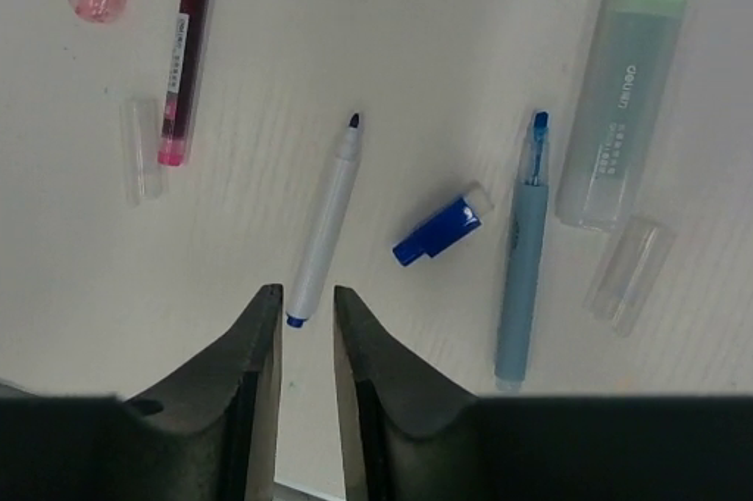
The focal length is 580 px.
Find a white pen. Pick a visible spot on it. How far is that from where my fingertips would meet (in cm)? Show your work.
Where the fingertips would meet: pixel (306, 301), depth ≈ 14.9 cm
White pen: pixel (328, 221), depth ≈ 22.8 cm
Ahead = object depth − fingertip depth = 22.8 − 14.9 = 7.9 cm
Right of the fingertips ≈ 0.8 cm
Down from the fingertips ≈ -2.2 cm
Total distance = √(ahead² + right² + down²) = √(7.9² + 0.8² + (-2.2)²) = 8.2 cm
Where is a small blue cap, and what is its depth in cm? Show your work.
Pixel: (456, 221)
Edge pixels: (398, 261), (472, 210)
Apparent size = √((472 − 398)² + (261 − 210)²) = 90 px
Physical size ≈ 3.3 cm
Depth = focal length × physical size / apparent size = 580 × 3.3 / 90 = 21.3 cm
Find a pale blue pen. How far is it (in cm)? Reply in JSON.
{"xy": [531, 194], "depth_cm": 20.5}
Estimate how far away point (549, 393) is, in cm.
22.7
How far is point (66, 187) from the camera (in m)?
0.248
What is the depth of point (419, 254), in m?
0.217
